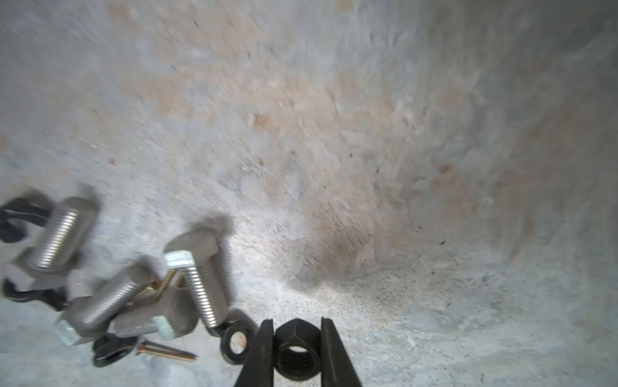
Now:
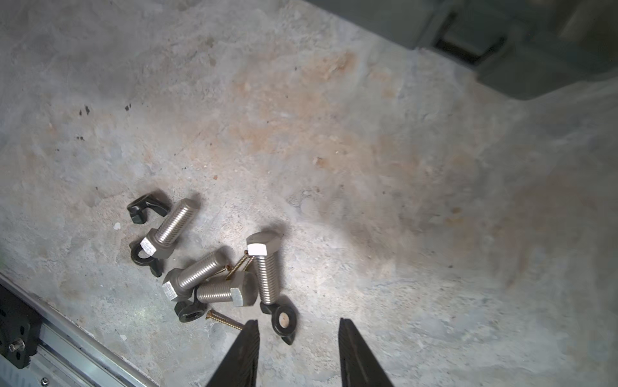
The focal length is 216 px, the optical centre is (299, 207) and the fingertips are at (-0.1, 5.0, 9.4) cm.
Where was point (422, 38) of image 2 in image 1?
out of view
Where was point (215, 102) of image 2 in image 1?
[87, 43]
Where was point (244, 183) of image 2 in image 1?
[155, 165]
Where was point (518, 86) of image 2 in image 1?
out of view
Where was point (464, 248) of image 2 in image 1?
[459, 217]
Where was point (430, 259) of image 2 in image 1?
[416, 237]
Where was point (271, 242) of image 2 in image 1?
[201, 246]
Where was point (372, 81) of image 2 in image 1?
out of view
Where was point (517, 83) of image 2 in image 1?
out of view
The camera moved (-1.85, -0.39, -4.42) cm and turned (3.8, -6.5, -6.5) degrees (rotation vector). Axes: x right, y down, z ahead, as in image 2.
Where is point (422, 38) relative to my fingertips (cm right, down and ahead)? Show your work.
Same point in image 1: out of view, so can't triangulate
Estimated depth ≈ 11.9 cm
Right of the camera ≈ 6.8 cm
Down from the camera ≈ -8.8 cm
Offset = (right, down, depth) - fingertips = (6.8, -8.8, 11.9) - (-0.1, 5.0, 9.4) = (6.9, -13.8, 2.5) cm
Would the fingertips close on that exact spot? no
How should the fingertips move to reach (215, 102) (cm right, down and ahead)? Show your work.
Same point in image 1: (87, 43)
Lens distortion: small
Without the rotation = (87, 43) rotated by (-3.8, 6.5, 6.5) degrees = (154, 59)
Shift in x = 154 - 215 = -61 px
Pixels from centre = 154 - 299 = -145 px
Depth = (focal length × move right - pixels from centre × move ahead) / shift = (216 × (-1.85) - (-145) × (-4.42)) / (-61) = (-399.6 - 640.9) / (-61) = -1040.5 / (-61) = 17.1 cm
Right of the camera ≈ -6.6 cm
Down from the camera ≈ -7.8 cm
Offset = (right, down, depth) - fingertips = (-6.6, -7.8, 17.1) - (-0.1, 5.0, 9.4) = (-6.5, -12.8, 7.7) cm
Would the fingertips close on that exact spot? no
